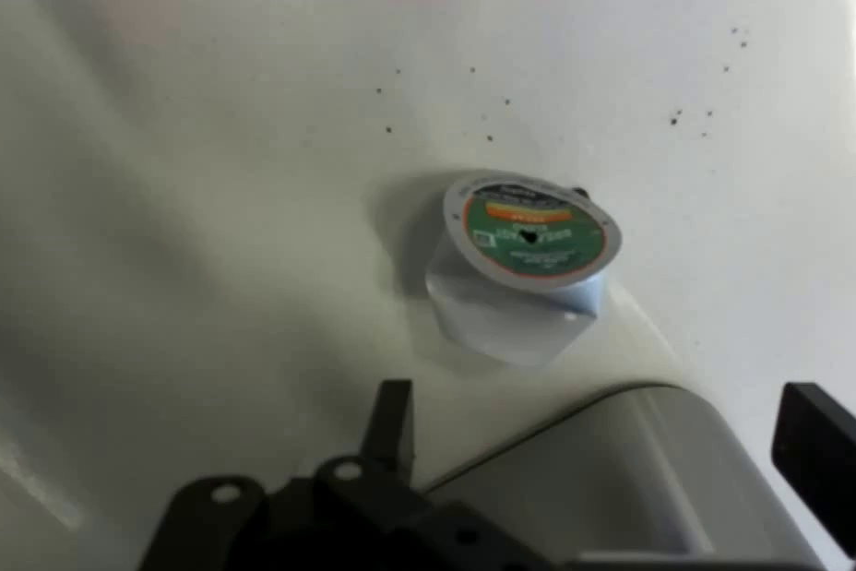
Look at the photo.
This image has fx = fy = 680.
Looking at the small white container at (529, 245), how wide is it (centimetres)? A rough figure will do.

5 centimetres

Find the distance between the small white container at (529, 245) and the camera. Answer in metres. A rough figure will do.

Depth: 0.18 metres.

